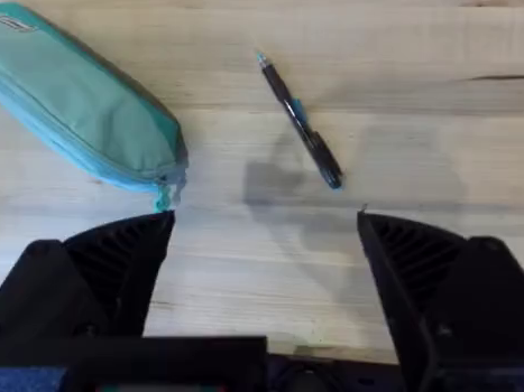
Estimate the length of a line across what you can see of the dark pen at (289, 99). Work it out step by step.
Physical span ≈ 14.4 cm
Endpoints: (261, 51), (340, 187)
Apparent span = √((340 − 261)² + (187 − 51)²) = 157 px
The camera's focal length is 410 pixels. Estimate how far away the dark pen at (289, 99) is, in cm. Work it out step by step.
Depth = focal length × physical span / apparent span = 410 × 14.4 / 157 = 37.6 cm
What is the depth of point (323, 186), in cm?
38.9
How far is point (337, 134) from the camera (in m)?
0.380
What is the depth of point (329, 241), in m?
0.396
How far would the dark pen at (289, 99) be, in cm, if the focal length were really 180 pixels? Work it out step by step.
Depth = focal length × physical span / apparent span = 180 × 14.4 / 157 = 16.5 cm
